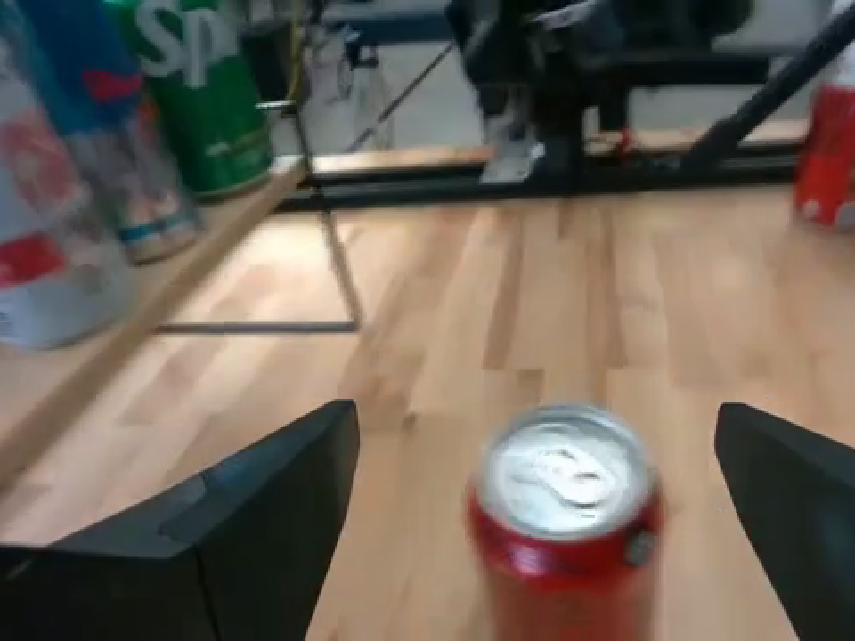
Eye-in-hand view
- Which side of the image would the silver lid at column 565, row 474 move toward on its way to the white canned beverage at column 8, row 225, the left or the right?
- left
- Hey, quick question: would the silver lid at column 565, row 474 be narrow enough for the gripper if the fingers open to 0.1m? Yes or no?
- yes
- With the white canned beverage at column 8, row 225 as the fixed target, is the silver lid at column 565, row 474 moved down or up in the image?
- up
